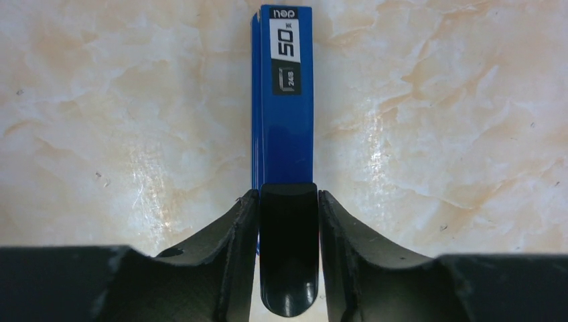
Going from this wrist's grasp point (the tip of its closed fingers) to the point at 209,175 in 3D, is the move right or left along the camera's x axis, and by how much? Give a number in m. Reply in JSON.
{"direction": "left", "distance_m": 0.049}

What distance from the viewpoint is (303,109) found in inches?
5.07

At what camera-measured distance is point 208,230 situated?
0.306ft

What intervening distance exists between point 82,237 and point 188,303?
175mm

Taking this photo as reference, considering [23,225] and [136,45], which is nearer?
[136,45]

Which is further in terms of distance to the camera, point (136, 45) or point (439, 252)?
point (439, 252)

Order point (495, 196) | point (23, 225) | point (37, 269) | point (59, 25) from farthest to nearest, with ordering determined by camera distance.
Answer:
point (495, 196) → point (23, 225) → point (59, 25) → point (37, 269)

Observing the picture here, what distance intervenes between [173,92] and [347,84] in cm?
10.2

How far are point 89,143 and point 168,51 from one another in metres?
0.072

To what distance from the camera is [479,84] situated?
0.178 m

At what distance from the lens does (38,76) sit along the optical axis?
15.7cm

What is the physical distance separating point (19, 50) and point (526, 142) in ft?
1.015

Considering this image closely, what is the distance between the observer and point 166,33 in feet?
0.514

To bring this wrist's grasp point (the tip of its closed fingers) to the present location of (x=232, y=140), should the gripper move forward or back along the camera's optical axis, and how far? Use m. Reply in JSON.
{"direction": "forward", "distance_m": 0.026}

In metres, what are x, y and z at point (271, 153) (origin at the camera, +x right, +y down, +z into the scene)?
(-0.008, -0.003, 0.128)

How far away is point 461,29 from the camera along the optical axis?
0.554 feet

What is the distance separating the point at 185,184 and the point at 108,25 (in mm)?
97

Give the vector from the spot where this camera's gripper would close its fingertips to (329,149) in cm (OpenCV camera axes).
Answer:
(2.5, -2.6, 3.3)

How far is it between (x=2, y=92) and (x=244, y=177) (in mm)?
141

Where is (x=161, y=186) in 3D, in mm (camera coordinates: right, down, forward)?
(-79, 16, 179)

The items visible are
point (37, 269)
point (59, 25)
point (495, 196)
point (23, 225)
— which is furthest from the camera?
point (495, 196)

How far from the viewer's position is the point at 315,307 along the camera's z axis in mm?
213

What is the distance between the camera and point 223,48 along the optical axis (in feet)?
0.529

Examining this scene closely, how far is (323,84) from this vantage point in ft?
0.561

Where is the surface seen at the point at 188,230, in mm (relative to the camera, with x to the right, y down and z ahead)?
(-66, 45, 189)

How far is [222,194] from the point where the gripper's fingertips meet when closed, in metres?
0.055

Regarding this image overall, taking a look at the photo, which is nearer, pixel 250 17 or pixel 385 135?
pixel 250 17
